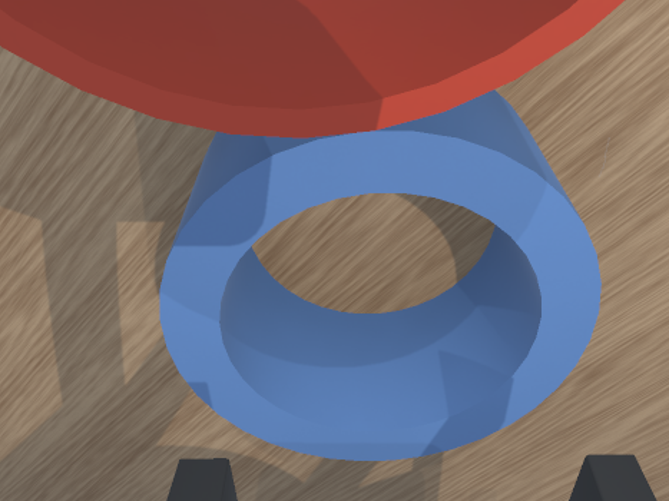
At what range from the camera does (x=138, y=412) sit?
237 millimetres

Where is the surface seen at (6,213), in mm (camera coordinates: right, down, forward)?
(-96, -11, 184)

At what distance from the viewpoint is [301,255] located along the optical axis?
193mm

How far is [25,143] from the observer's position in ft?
0.559

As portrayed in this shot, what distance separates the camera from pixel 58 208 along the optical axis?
0.599 feet

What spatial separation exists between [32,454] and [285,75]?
24.1 cm

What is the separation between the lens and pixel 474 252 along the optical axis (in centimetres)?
19.2

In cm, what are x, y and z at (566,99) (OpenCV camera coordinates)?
(6.2, -4.0, 16.2)

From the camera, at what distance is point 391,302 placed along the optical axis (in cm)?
20.4

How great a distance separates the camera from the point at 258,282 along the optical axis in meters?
0.187

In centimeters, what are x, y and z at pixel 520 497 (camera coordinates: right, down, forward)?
(8.4, 11.1, 27.2)

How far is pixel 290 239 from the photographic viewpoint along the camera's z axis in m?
0.189

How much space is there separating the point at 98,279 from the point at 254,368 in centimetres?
6.8

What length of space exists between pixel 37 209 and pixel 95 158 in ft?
0.087

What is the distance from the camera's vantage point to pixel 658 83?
0.522ft

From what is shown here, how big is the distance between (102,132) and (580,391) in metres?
0.189

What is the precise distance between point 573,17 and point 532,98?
11.4 centimetres
